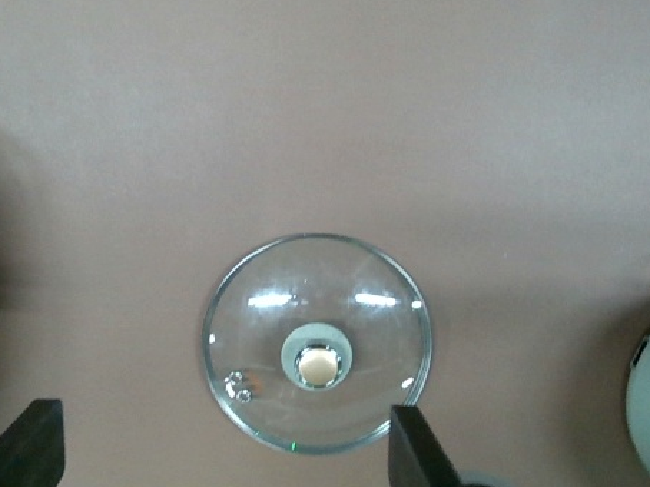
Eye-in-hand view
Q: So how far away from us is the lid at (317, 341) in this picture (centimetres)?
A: 54.4 centimetres
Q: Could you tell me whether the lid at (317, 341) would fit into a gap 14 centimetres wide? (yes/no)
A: no
